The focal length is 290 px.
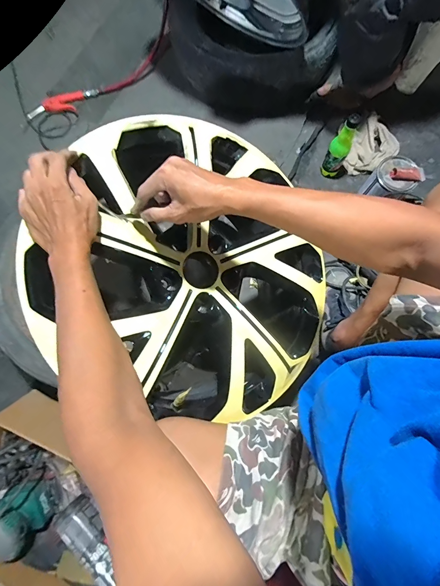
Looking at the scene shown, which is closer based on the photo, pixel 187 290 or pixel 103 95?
pixel 187 290

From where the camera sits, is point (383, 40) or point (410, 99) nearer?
point (383, 40)

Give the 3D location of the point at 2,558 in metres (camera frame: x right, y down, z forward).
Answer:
(-0.447, 0.544, 0.599)

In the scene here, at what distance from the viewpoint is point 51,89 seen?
1.044 m

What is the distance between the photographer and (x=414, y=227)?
304 millimetres

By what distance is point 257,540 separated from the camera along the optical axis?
0.365m

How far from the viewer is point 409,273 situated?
34.1cm

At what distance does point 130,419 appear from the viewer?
0.840ft

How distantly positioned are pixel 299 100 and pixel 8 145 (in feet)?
3.120

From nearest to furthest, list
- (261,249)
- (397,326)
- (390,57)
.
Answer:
(397,326)
(261,249)
(390,57)

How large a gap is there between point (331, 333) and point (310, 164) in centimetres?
53.2

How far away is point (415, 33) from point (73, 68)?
1081 mm

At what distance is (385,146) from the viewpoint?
0.891 metres

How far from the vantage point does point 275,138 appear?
921 millimetres

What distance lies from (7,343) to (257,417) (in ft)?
1.876

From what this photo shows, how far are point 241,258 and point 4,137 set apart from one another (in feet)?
3.215

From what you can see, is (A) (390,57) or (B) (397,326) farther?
(A) (390,57)

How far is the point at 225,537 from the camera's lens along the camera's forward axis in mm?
187

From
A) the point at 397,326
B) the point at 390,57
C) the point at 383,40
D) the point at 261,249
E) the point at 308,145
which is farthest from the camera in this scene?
the point at 308,145

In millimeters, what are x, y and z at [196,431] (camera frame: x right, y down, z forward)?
(-34, 205, 432)

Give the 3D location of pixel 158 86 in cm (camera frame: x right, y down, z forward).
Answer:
(-20.6, -69.0, 97.5)

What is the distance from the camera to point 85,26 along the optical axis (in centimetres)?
98.7

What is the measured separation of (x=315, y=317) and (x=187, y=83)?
887 mm
